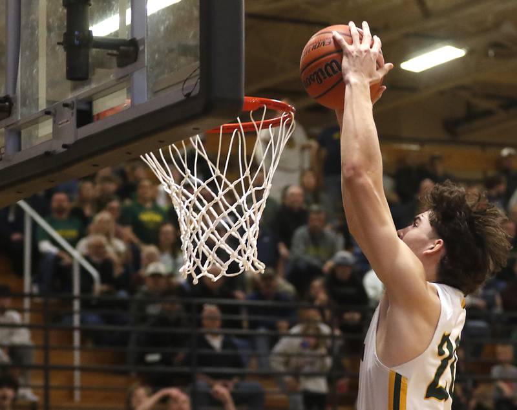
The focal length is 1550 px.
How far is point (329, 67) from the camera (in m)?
5.046
